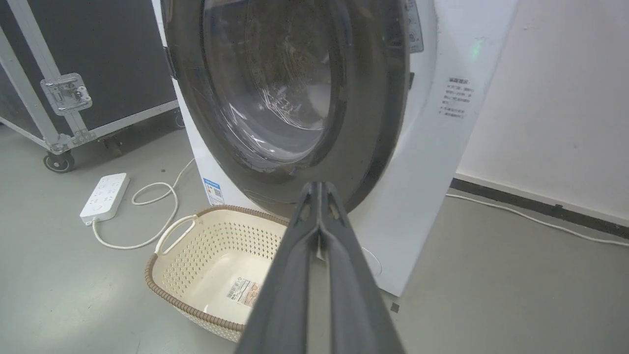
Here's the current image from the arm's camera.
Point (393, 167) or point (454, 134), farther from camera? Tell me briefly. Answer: Probably point (393, 167).
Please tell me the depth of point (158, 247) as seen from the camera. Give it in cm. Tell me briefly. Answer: About 48.1 cm.
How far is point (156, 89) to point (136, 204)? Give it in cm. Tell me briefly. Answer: ~58.6 cm
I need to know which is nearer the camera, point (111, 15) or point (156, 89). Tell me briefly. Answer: Looks like point (111, 15).
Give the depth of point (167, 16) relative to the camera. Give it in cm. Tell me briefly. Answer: About 41.6 cm from the camera.
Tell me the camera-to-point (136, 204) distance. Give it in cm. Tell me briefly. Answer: It's 82.9 cm away.
